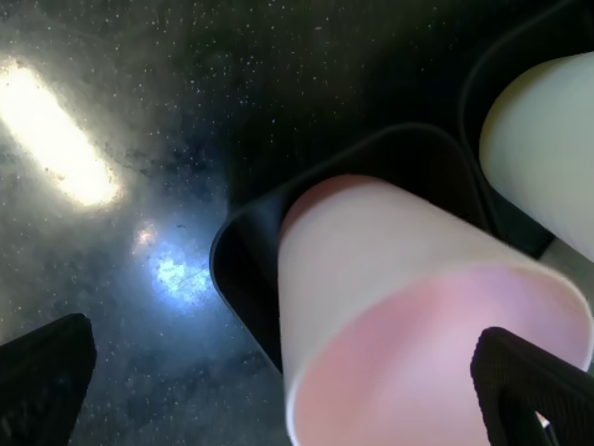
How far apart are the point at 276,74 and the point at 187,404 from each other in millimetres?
155

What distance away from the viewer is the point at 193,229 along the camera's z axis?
0.529ft

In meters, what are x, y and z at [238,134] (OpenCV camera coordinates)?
(-0.023, -0.034, 0.153)

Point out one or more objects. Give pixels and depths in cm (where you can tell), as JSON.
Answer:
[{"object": "pink cup", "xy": [418, 323]}, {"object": "black cup rack", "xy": [245, 268], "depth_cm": 17.1}]

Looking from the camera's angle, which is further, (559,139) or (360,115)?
(360,115)

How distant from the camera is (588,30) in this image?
0.559ft

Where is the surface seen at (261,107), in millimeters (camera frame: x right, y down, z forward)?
(-14, -44, 152)

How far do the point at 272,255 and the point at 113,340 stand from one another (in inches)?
3.13

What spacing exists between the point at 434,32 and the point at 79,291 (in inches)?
6.87

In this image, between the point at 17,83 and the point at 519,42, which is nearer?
the point at 17,83

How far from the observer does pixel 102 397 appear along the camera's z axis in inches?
6.98

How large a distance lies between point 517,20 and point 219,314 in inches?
6.71

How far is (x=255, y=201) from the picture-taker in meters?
0.160

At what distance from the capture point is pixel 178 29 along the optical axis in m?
0.136

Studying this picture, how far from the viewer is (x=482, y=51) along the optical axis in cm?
16.3

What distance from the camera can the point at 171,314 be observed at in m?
0.171

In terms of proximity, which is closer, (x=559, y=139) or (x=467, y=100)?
(x=559, y=139)

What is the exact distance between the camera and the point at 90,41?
13.1 cm
